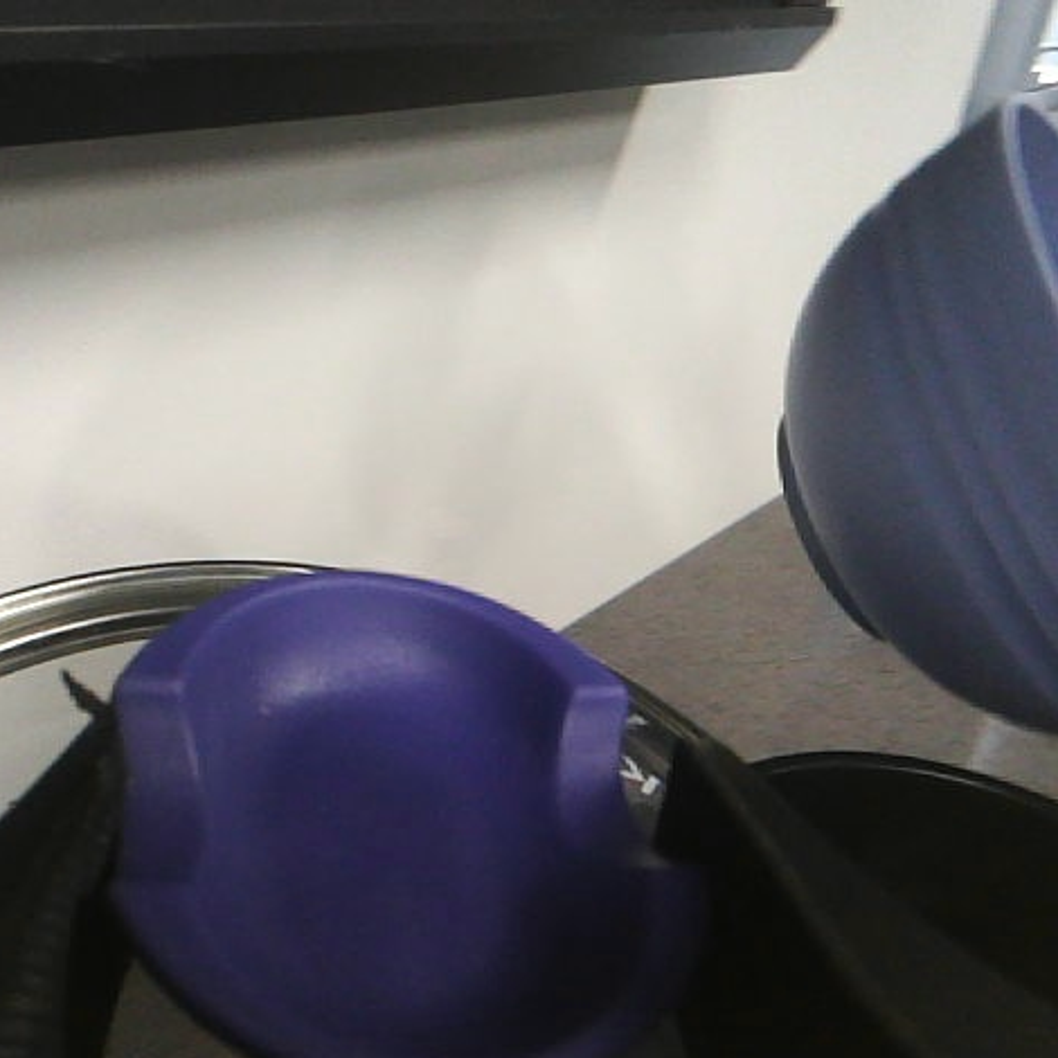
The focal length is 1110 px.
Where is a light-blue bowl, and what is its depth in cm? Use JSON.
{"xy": [960, 460], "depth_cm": 20.7}
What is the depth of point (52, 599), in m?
0.187
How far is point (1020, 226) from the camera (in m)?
0.200
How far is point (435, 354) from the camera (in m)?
0.439
